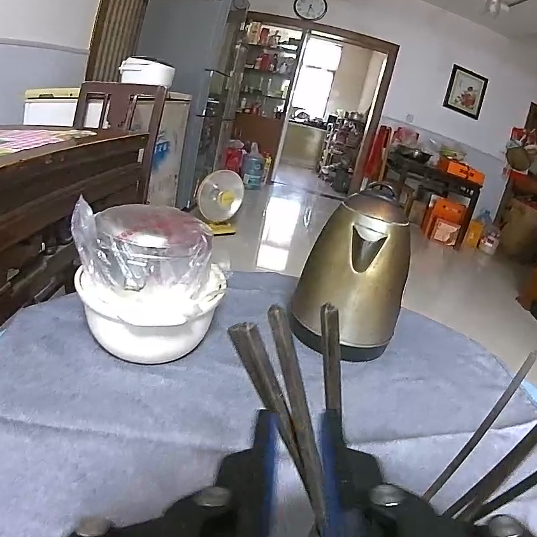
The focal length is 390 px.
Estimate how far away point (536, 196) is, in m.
4.383
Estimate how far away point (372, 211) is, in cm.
48.1
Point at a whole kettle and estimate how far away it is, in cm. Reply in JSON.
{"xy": [359, 258], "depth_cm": 48.1}
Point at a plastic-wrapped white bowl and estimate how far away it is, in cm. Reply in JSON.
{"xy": [133, 341], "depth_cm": 40.4}
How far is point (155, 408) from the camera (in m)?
0.385
